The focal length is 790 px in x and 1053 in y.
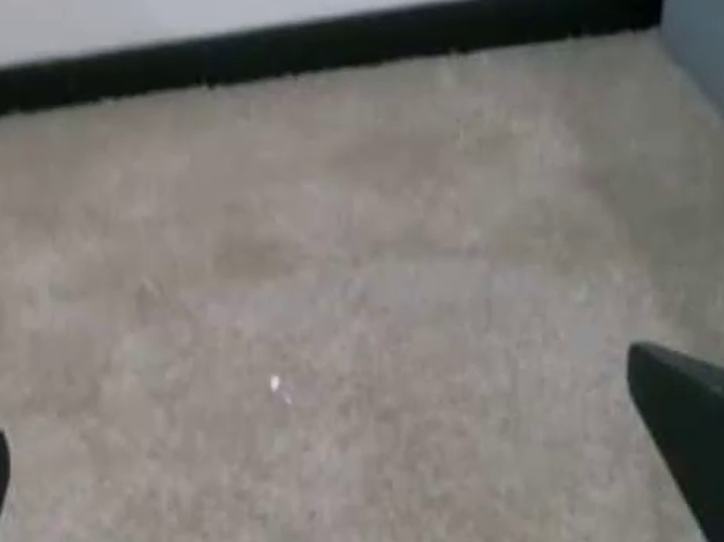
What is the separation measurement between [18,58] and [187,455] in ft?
1.87

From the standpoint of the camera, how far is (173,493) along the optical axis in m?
0.44

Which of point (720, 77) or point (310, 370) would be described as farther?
point (720, 77)

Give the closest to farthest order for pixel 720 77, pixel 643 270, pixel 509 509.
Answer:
pixel 509 509 → pixel 643 270 → pixel 720 77

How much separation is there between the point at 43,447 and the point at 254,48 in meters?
0.49

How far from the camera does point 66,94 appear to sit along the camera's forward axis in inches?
34.60

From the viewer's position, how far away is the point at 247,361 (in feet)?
1.72

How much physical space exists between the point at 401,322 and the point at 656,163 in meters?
0.27

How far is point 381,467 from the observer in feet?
1.46

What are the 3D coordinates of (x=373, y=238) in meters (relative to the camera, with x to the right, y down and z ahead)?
(0.007, -0.019, 0.625)

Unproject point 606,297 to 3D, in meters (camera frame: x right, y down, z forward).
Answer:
(0.161, 0.013, 0.549)

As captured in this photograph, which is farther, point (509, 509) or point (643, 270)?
point (643, 270)

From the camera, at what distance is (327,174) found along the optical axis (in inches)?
27.87

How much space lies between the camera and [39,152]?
2.634 ft

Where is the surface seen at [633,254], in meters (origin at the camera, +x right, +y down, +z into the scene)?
(0.191, -0.009, 0.586)

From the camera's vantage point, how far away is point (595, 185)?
0.66 m

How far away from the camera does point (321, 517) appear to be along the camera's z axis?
421 millimetres

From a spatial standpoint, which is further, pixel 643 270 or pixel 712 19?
pixel 712 19

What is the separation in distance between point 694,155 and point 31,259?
0.56 metres

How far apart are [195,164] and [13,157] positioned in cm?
21.5

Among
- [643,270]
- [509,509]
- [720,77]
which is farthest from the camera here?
[720,77]

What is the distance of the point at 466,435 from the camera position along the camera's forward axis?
18.11 inches

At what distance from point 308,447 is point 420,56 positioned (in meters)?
0.51
